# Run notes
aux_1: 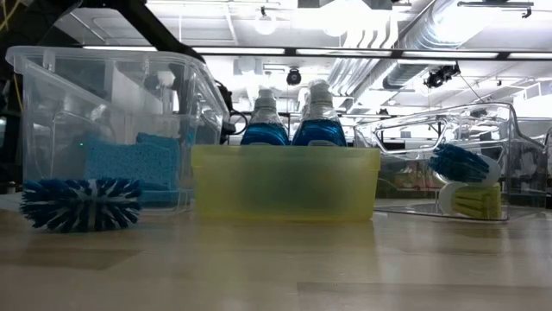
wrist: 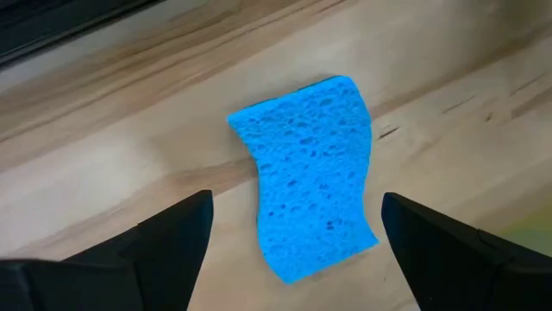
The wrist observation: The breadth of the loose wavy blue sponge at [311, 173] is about 0.06 m.
